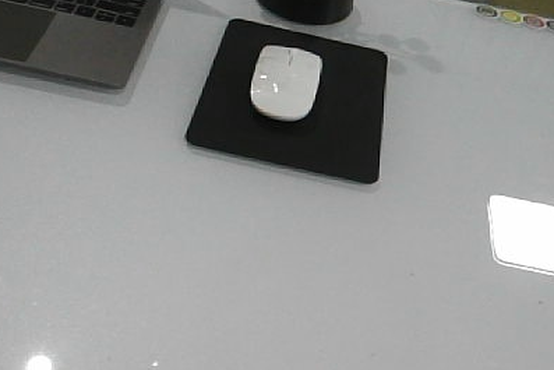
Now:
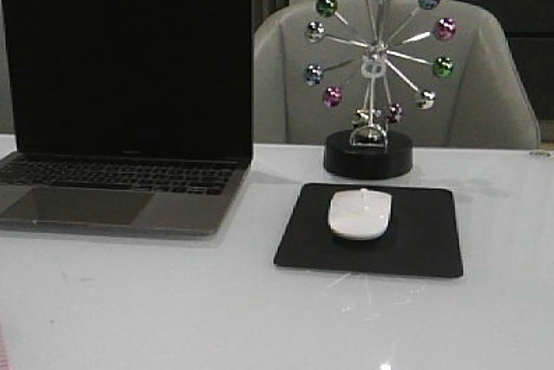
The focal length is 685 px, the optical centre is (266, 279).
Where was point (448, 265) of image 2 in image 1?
[365, 166]
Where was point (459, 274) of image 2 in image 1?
[374, 179]
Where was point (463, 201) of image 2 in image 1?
[396, 72]
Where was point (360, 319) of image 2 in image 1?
[268, 227]
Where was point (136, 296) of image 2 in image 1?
[30, 170]
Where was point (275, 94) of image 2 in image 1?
out of view
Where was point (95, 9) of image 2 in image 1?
out of view
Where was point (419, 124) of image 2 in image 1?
out of view
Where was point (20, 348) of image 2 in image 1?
out of view
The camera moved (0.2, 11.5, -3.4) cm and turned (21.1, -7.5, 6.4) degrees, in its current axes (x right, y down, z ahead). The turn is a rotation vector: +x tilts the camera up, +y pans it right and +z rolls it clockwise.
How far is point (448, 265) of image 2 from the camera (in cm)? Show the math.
Match in image 1: (365, 166)
Lens distortion: small
With the camera's turn undone = (365, 166) rotated by (-21.1, 7.5, -6.4) degrees = (461, 405)
Disparity in y = 405 − 265 = 140 px
Pixels from centre = 405 − 279 = 126 px
Depth = (focal length × move down − pixels from centre × move ahead) / disparity = (685 × 11.5 − 126 × (-3.4)) / 140 = (7877.5 − (-428.4)) / 140 = 8305.9 / 140 = 59.3 cm
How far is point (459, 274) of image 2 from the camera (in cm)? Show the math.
Match in image 1: (374, 179)
Lens distortion: small
With the camera's turn undone = (374, 179) rotated by (-21.1, 7.5, -6.4) degrees = (473, 418)
Disparity in y = 418 − 274 = 144 px
Pixels from centre = 418 − 279 = 139 px
Depth = (focal length × move down − pixels from centre × move ahead) / disparity = (685 × 11.5 − 139 × (-3.4)) / 144 = (7877.5 − (-472.6)) / 144 = 8350.1 / 144 = 58.0 cm
